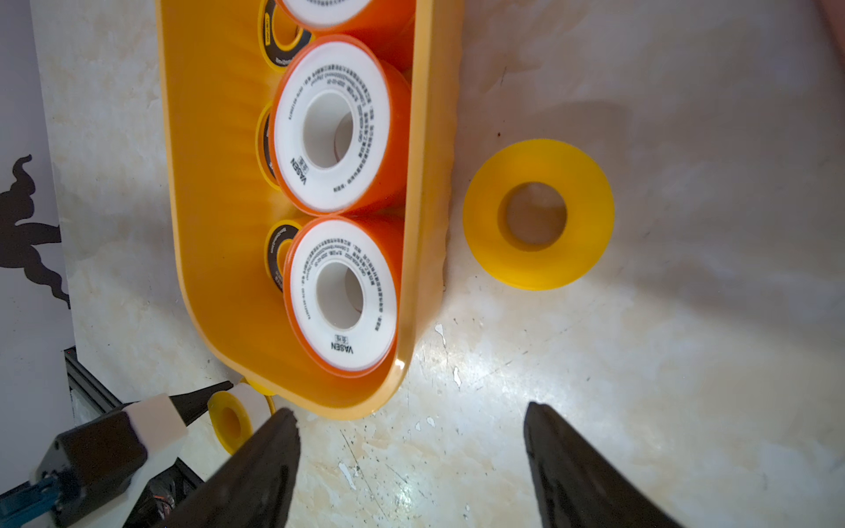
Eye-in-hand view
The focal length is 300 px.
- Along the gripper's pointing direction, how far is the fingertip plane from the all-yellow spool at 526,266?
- Estimated 50 mm.
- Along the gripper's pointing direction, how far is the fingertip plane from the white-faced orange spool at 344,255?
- Estimated 61 mm.
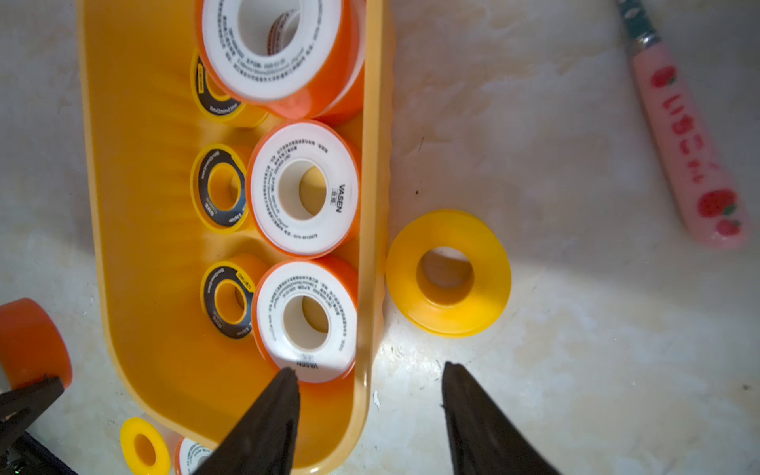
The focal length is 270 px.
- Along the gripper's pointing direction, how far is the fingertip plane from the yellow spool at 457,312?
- Estimated 36 mm.
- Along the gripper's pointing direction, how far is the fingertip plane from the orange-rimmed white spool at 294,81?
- Estimated 68 mm.
